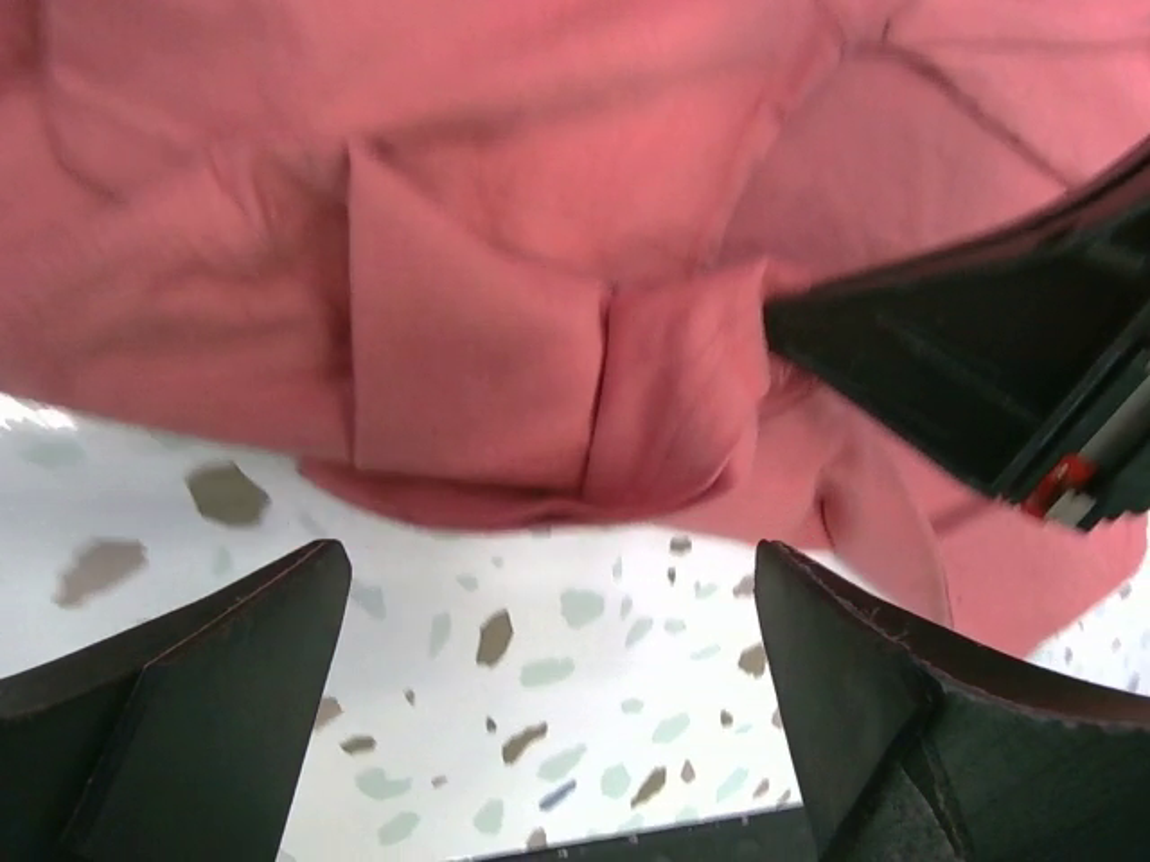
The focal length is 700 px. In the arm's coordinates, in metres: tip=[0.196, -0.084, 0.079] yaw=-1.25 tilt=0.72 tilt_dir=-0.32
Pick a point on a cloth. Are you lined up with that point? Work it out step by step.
Cloth: pixel (453, 252)
Spot straight below the gripper: (471, 482)
Gap right in the picture ≈ -0.006 m
Gap up in the picture ≈ 0.060 m
Picture right, in the arm's axes = (cos(yaw), sin(yaw)) = (cos(-1.25), sin(-1.25)) = (0.315, -0.949)
Picture up, in the arm's axes = (-sin(yaw), cos(yaw)) = (0.949, 0.315)
Move = gap right × picture right + gap up × picture up = -0.006 × (0.315, -0.949) + 0.060 × (0.949, 0.315) = (0.055, 0.025) m
Target = tip + move = (0.196, -0.084) + (0.055, 0.025) = (0.251, -0.059) m
Distance to move = √(0.055² + 0.025²) = 0.060 m
Lined up (within 0.02 m)? 0.060 ≥ 0.02, so no
